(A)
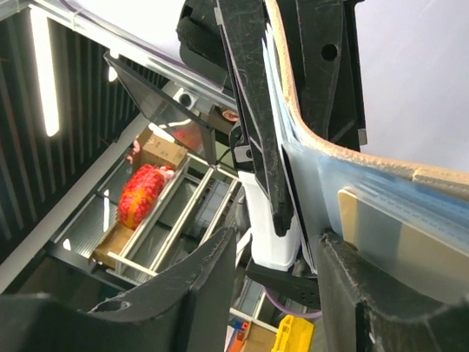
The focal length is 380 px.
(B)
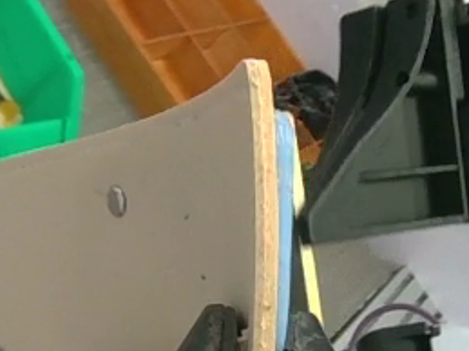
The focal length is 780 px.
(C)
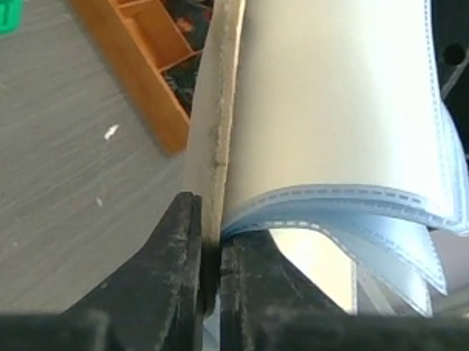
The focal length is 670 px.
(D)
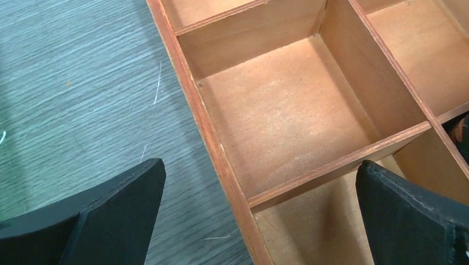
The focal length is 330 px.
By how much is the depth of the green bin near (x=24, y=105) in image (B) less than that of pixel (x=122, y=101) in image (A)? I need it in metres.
3.85
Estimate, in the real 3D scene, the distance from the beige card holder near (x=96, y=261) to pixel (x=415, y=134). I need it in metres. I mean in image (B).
0.19
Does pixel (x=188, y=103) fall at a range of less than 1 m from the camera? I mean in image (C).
Yes
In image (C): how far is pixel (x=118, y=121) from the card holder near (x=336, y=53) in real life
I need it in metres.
0.62
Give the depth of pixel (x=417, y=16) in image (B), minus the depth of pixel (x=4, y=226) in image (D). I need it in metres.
0.25
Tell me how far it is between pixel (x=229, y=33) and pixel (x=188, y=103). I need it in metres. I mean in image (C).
0.63
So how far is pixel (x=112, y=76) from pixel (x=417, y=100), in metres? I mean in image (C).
0.65
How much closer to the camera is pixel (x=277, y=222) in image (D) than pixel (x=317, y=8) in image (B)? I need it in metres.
0.78
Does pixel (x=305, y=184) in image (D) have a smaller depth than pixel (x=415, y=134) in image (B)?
Yes
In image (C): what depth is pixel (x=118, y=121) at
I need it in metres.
0.72
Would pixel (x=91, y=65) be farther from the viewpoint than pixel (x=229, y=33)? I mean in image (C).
Yes
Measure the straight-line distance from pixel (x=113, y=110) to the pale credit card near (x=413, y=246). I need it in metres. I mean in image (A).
4.58
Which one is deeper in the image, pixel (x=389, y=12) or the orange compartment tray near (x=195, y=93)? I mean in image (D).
pixel (x=389, y=12)
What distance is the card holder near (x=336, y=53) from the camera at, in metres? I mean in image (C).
0.13
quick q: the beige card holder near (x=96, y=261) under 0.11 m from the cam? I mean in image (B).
No
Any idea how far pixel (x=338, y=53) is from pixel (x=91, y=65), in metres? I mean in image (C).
0.63
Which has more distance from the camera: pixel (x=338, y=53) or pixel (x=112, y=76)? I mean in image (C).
pixel (x=112, y=76)
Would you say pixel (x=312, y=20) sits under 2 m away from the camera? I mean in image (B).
Yes
